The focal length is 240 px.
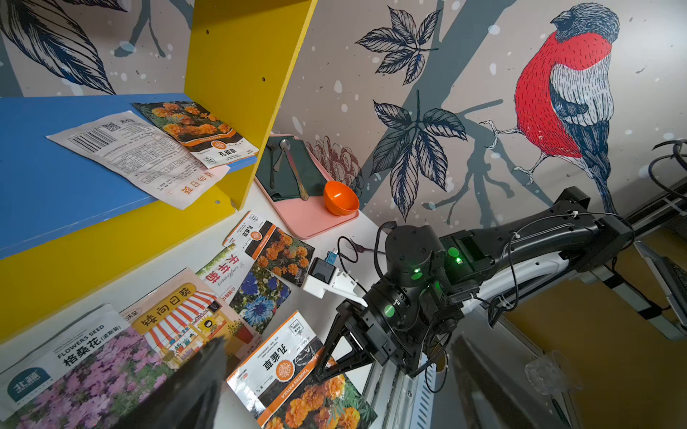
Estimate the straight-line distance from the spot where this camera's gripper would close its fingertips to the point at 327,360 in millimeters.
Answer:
265

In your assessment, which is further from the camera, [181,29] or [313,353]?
[181,29]

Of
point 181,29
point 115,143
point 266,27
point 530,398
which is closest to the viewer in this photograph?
point 530,398

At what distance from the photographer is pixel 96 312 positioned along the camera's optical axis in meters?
0.310

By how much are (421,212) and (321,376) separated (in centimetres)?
59.2

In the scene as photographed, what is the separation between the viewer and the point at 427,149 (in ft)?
2.340

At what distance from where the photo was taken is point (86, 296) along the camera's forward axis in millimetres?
324

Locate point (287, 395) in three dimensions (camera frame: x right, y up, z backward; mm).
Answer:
(-65, -219, -303)

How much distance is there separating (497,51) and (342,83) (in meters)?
0.407

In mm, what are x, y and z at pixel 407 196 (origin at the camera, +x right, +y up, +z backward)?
(225, 41, -793)

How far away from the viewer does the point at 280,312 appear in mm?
441

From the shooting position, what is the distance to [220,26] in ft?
1.288

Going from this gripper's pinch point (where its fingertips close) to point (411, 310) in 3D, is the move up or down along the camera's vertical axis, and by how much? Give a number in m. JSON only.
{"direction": "down", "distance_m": 0.080}

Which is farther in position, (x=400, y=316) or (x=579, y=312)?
(x=579, y=312)

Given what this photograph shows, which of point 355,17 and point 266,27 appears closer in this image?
point 266,27

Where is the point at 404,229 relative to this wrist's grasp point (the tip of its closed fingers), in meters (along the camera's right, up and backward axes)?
(0.085, 0.026, -0.222)

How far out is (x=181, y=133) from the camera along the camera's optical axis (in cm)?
39.6

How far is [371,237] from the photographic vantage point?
73.2 cm

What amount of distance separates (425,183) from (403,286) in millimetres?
502

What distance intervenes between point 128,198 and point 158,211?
17.3 centimetres

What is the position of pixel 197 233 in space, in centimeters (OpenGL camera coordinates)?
(-27.0, -4.3, -45.9)

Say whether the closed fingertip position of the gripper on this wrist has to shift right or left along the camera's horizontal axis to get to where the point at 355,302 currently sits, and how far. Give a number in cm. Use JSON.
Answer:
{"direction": "right", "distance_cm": 2.3}

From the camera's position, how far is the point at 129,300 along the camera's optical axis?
13.55 inches

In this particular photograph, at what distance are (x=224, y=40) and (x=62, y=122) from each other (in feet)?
0.805

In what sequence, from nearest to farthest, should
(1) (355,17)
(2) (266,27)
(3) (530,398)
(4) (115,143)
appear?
(3) (530,398)
(4) (115,143)
(2) (266,27)
(1) (355,17)

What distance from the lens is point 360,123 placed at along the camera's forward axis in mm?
774

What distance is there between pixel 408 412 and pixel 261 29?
651mm
